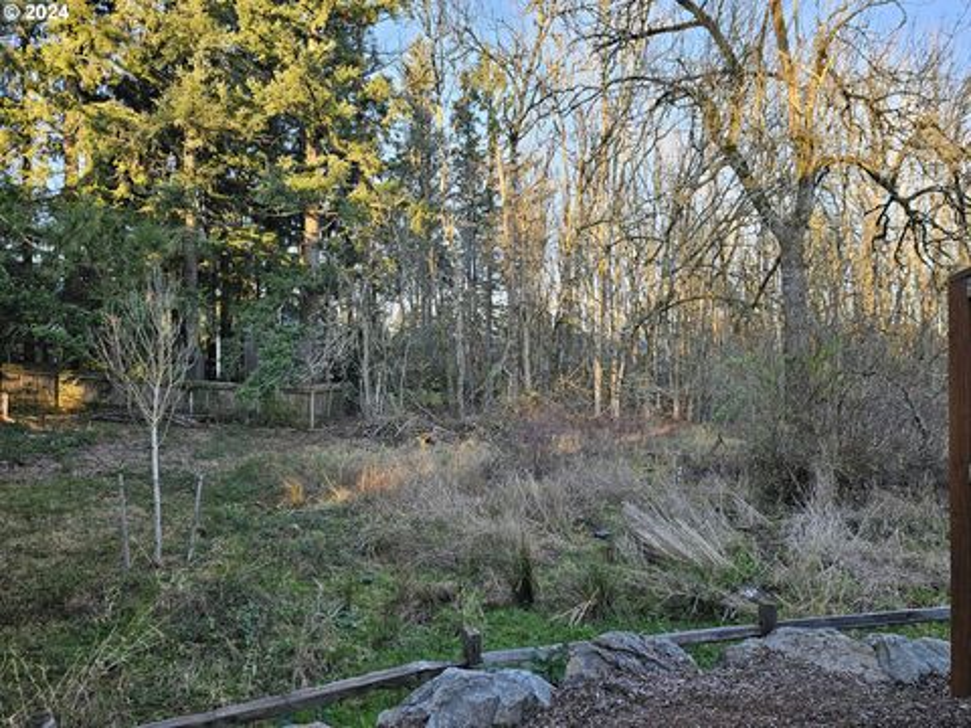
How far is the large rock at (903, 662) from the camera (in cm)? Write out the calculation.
Opposite edges: (867, 643), (949, 643)
Actual size: about 38.1 cm
Size in the image = 949 - 867 = 82 px
Focal length: about 670 px
Distance = focal length * actual size / size in the image = 670 * 38.1 / 82 = 311.3 cm
